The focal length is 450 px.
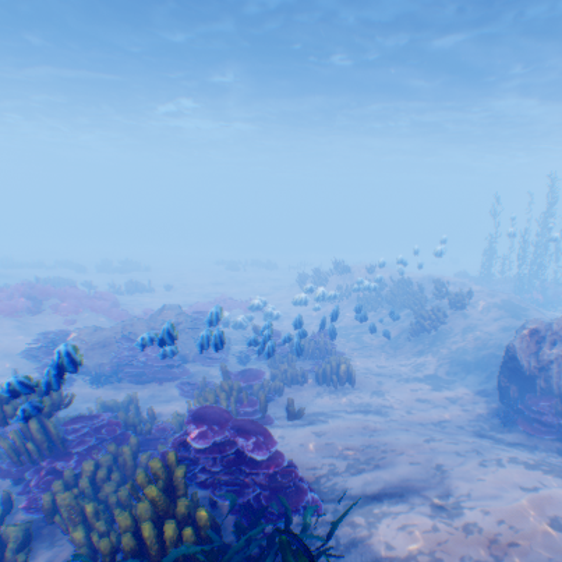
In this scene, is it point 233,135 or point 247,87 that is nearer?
point 247,87

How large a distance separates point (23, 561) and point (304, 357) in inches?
411

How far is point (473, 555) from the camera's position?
4170 mm

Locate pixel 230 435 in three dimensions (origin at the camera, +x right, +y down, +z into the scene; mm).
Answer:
(-666, 2150, 6049)

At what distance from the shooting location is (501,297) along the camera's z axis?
17.4 metres

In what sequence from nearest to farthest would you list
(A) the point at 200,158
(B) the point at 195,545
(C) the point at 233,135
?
(B) the point at 195,545 → (C) the point at 233,135 → (A) the point at 200,158

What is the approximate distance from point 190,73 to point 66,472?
25855 millimetres

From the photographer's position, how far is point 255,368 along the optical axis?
1231 centimetres

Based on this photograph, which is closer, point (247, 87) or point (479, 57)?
point (479, 57)

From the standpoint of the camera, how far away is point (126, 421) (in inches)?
366

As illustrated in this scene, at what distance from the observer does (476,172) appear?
70028 millimetres

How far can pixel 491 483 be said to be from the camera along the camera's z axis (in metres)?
5.40

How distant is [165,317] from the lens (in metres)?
16.1

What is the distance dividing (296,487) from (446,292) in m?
14.3

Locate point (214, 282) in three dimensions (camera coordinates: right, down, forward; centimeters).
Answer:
(-463, 33, 3367)

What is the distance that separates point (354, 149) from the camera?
53.7 m

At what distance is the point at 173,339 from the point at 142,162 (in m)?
76.6

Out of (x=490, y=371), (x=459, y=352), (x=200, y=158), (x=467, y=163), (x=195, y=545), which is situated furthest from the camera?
(x=200, y=158)

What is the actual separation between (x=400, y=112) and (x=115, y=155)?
49627 millimetres

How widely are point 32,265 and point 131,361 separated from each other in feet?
102

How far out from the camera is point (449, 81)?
85.9 ft

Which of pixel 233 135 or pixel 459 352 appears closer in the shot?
pixel 459 352

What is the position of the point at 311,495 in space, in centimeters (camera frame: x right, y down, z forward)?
(42, 288, 564)
